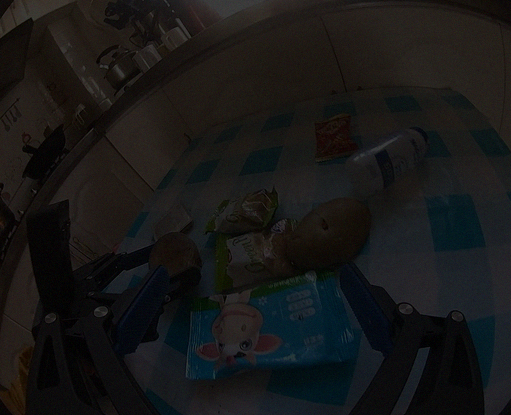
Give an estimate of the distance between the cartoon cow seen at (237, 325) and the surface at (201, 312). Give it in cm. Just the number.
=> 4.0
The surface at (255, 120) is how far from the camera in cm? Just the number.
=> 40.1
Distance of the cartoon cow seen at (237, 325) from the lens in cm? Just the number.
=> 13.8
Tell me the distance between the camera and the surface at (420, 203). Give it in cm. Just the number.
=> 14.6
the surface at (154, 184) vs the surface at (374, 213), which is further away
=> surface at (154, 184)
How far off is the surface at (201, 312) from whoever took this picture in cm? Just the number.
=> 16.1
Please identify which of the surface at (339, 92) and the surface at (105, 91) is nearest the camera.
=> surface at (339, 92)
